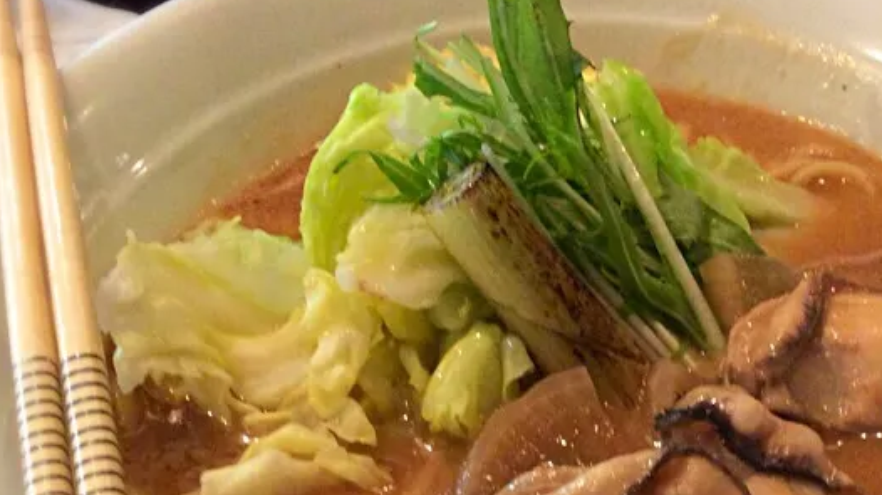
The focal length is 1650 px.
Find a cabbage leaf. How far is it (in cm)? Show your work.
Location: (356, 166)
Endpoints: (304, 250), (415, 88)
Size in pixels = √((415 − 304)² + (250 − 88)²) = 196 px
Physical size ≈ 3.6 cm
Distance = focal length × physical size ÷ size in pixels = 1650 × 3.6 ÷ 196 = 30.3 cm
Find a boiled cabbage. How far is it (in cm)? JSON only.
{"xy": [282, 475], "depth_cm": 27.3}
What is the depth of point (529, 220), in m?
0.279
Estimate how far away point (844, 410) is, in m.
0.285
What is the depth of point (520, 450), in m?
0.273
